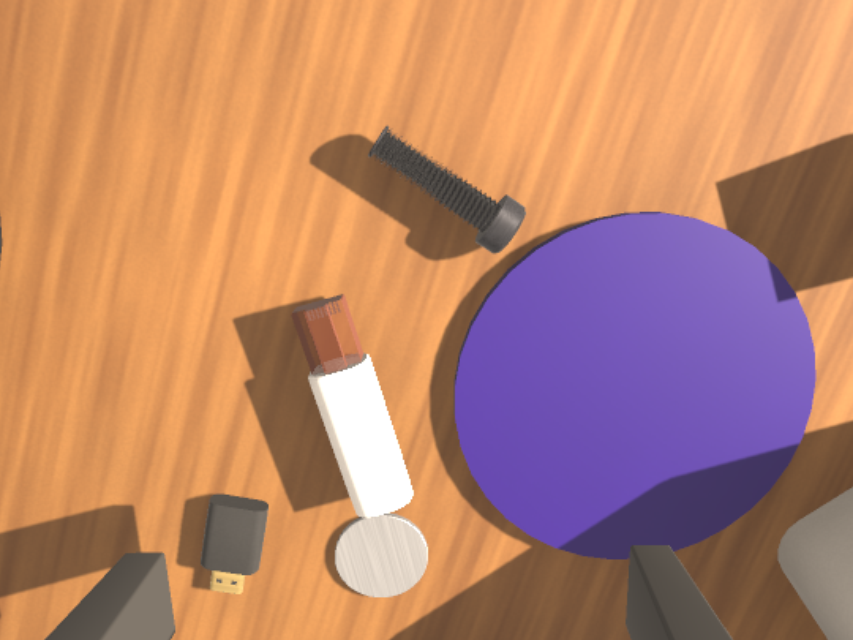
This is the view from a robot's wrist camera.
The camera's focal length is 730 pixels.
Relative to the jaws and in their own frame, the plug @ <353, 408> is 1 cm to the left, 1 cm up and 5 cm forward.
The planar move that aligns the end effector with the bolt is 1 cm to the right and 6 cm up.
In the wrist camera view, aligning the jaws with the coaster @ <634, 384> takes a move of 5 cm to the right and 1 cm up.
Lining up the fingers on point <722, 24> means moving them 7 cm to the right and 9 cm up.
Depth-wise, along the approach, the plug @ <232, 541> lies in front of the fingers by 6 cm.
